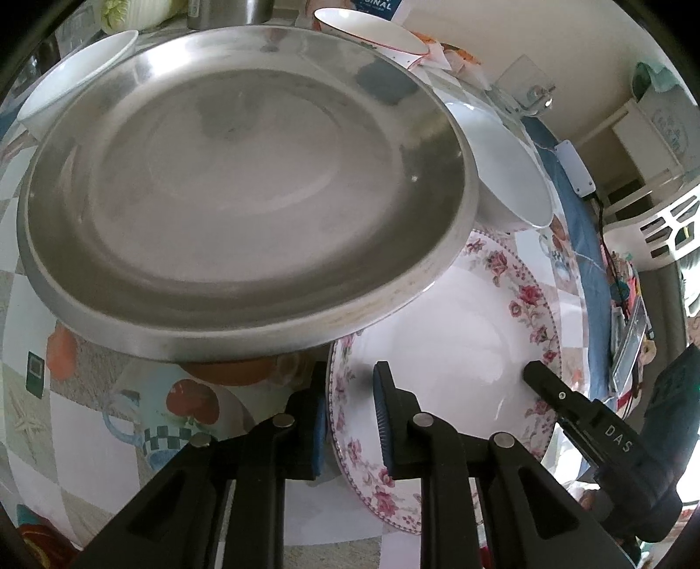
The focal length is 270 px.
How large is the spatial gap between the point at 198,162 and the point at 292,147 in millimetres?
50

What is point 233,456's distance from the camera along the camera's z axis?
0.214 feet

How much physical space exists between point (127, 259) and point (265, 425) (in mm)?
83

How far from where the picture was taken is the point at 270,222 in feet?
0.358

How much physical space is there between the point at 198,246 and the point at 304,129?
9.0cm

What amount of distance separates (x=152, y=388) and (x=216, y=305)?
0.067m

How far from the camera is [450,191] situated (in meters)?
0.110

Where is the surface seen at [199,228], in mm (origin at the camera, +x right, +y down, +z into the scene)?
(-63, -30, 98)

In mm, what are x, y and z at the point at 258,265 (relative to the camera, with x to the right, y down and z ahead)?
(-36, -14, 101)

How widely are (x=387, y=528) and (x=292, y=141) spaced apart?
227 mm

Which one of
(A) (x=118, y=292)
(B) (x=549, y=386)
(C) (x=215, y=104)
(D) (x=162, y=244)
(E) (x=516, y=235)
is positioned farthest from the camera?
(E) (x=516, y=235)

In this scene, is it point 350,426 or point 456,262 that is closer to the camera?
point 350,426

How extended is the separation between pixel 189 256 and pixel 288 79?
147 millimetres

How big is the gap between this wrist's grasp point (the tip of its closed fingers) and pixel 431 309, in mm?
59

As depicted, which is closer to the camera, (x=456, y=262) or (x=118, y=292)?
(x=118, y=292)

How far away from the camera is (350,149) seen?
13.5cm

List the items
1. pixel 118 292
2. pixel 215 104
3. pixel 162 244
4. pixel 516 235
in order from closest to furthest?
pixel 118 292 < pixel 162 244 < pixel 215 104 < pixel 516 235

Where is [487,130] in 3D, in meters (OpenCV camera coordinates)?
(0.118, -0.145, 0.173)

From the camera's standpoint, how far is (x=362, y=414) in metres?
0.123

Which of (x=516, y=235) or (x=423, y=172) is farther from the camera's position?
(x=516, y=235)

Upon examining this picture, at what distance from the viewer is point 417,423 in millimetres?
74

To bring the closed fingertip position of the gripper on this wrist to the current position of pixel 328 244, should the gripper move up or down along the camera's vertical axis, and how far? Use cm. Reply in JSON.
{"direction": "up", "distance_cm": 5.9}

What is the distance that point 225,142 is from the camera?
11.2 cm

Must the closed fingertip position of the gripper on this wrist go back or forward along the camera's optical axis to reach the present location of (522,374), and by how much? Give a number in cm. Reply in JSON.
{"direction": "forward", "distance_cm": 3.2}

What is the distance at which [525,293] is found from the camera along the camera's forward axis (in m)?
0.164

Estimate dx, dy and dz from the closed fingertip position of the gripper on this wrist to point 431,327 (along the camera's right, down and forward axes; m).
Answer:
(0.047, -0.020, 0.017)

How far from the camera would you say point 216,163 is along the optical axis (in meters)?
0.107
